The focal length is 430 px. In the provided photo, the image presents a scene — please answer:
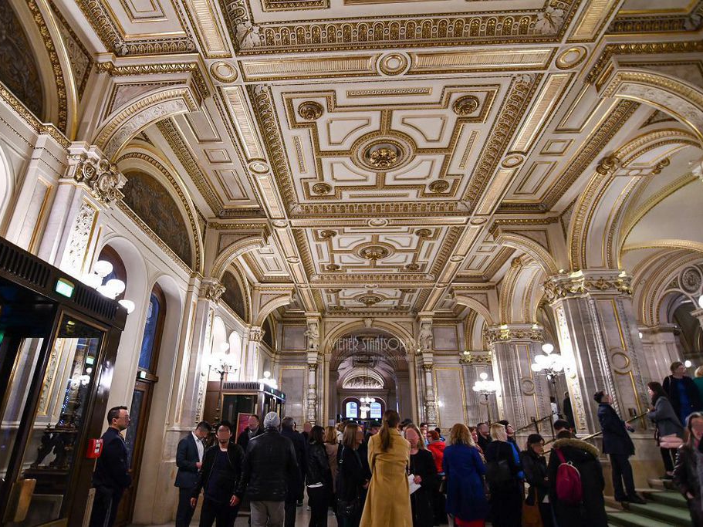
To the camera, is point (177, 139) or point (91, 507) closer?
point (91, 507)

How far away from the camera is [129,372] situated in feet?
22.0

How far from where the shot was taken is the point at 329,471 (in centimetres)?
532

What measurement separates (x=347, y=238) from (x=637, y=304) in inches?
394

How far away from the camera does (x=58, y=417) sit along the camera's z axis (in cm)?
300

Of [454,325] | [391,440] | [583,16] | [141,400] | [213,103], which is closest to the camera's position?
[391,440]

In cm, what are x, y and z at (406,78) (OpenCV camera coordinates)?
(75, -254, 588)

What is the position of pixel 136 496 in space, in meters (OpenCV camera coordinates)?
(-3.66, 3.98, 7.13)

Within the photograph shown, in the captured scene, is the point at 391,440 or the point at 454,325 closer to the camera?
the point at 391,440

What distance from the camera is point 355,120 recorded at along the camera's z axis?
6.98 metres

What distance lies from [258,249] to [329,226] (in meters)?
2.89

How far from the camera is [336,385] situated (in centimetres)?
3045

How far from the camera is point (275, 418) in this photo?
13.9 ft

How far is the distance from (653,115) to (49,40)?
329 inches

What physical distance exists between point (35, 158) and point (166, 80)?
6.29 feet

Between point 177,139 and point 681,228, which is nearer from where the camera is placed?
point 177,139

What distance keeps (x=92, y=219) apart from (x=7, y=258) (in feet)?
10.3

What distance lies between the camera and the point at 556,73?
229 inches

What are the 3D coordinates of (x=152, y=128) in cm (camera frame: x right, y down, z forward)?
(-321, -217, 673)

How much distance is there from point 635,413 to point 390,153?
21.0ft

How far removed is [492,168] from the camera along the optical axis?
8124 mm

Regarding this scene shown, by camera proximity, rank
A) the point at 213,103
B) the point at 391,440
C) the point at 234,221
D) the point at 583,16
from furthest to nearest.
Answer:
the point at 234,221 > the point at 213,103 > the point at 583,16 > the point at 391,440

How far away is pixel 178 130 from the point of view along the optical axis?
22.7 ft
